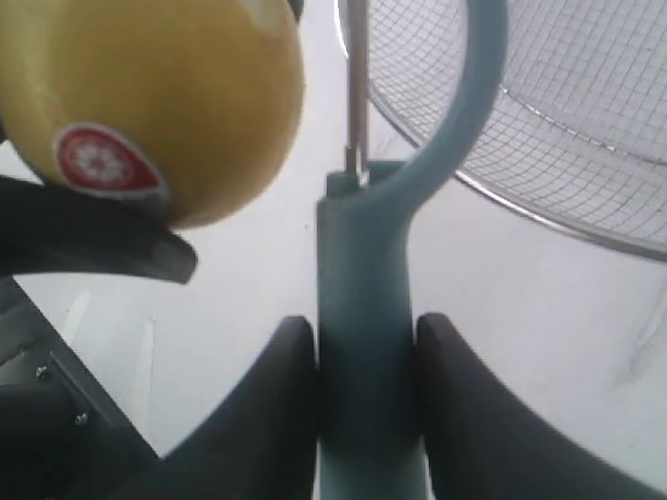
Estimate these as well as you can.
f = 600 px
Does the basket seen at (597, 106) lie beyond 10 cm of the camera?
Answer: yep
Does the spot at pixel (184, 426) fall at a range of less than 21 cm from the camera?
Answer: nope
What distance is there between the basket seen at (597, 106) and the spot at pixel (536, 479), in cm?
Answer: roughly 26 cm
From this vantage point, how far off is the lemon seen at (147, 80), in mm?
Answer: roughly 89 mm
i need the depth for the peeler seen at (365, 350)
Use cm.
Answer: roughly 10 cm
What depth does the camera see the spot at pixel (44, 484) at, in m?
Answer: roughly 0.44 m
